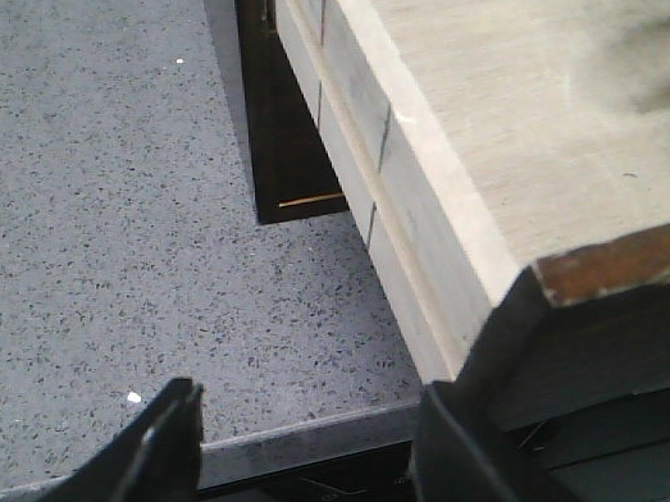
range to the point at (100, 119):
39 cm
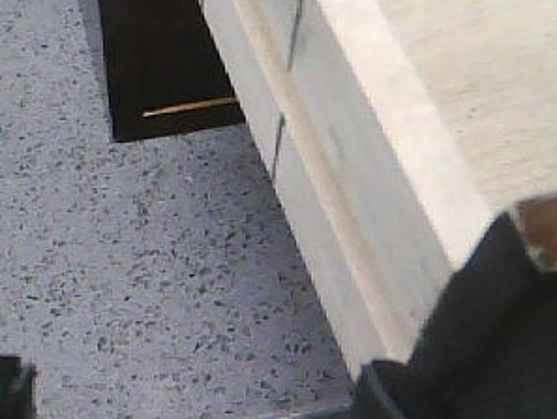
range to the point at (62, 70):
36 cm
